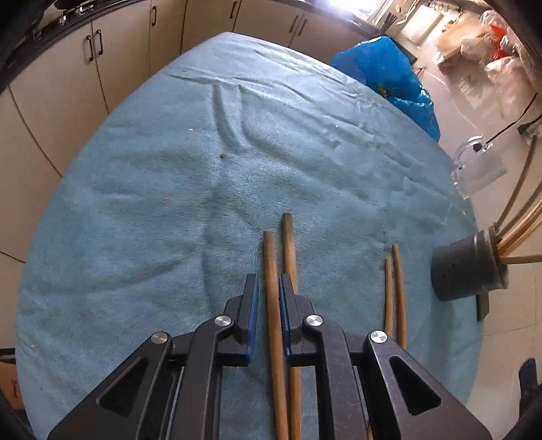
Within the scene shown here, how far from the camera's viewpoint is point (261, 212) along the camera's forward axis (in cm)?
15.6

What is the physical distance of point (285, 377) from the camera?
0.385 ft

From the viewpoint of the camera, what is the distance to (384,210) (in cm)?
20.3

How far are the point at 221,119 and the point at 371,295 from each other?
0.702ft

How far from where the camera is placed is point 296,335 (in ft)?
0.240

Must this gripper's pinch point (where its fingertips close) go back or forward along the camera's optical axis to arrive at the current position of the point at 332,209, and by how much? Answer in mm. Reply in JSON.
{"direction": "forward", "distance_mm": 48}

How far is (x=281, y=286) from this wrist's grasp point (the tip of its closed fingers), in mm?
24

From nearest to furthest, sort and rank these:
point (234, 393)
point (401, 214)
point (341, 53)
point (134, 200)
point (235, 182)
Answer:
point (234, 393)
point (134, 200)
point (235, 182)
point (401, 214)
point (341, 53)

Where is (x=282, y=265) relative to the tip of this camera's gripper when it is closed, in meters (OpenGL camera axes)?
(0.010, 0.007, -0.016)

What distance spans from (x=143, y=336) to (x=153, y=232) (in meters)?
0.070

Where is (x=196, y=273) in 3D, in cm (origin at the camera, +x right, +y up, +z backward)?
(-4.6, -3.0, -12.7)

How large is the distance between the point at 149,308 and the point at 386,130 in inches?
15.03

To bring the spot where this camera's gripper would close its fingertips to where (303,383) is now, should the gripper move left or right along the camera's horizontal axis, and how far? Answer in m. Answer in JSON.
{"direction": "right", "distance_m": 0.025}

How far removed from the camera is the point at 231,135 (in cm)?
17.4

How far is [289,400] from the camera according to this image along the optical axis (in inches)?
4.39

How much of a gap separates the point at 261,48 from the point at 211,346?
41.9cm

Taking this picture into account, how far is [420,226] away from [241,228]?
23.0 cm

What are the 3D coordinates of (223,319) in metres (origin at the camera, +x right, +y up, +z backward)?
(-0.019, -0.038, -0.078)

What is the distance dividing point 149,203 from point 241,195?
0.069 meters

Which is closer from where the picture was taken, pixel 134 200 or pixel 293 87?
pixel 134 200

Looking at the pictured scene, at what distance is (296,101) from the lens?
0.226 m

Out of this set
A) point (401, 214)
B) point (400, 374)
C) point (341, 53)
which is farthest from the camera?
point (341, 53)

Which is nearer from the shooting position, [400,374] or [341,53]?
[400,374]

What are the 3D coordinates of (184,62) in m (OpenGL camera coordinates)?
(-0.116, 0.224, -0.201)

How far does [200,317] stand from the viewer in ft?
0.384

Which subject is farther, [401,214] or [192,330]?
[401,214]

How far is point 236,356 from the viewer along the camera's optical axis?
0.065 m
